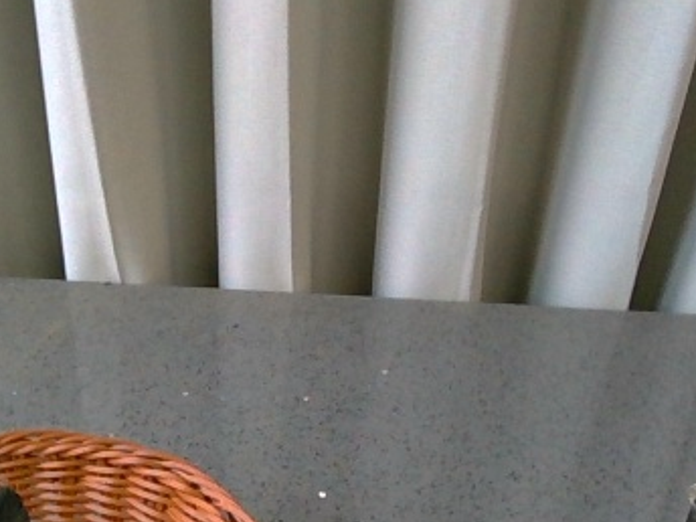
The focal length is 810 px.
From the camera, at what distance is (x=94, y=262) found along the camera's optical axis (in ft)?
2.19

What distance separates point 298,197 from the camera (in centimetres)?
64.4

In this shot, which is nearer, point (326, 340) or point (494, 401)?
point (494, 401)

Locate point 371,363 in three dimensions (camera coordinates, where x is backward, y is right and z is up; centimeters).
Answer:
(-59.1, 1.6, -7.5)

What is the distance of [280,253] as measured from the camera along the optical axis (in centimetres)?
66.5

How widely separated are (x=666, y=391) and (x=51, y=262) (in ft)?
1.73

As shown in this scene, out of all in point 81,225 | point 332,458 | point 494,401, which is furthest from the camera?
point 81,225

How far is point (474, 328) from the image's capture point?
0.65 meters

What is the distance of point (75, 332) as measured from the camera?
1.983ft

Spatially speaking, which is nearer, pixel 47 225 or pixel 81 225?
pixel 81 225

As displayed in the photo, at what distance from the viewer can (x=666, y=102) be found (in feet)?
1.99

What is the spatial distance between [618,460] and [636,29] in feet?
0.97

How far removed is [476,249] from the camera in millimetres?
664

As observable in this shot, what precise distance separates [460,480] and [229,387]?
17.0cm

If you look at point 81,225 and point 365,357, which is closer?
point 365,357

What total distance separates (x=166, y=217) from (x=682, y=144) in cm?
41.1

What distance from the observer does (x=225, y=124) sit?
0.62 metres

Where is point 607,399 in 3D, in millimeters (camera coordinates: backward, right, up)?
(-567, 178, -97)

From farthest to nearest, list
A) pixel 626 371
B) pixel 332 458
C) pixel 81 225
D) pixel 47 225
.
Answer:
1. pixel 47 225
2. pixel 81 225
3. pixel 626 371
4. pixel 332 458

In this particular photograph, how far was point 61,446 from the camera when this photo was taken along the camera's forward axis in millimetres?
372

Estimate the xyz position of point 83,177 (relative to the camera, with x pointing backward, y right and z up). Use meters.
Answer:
(-0.627, -0.207, 0.066)

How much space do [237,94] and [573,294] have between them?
0.32m

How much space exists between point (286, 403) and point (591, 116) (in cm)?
31.2
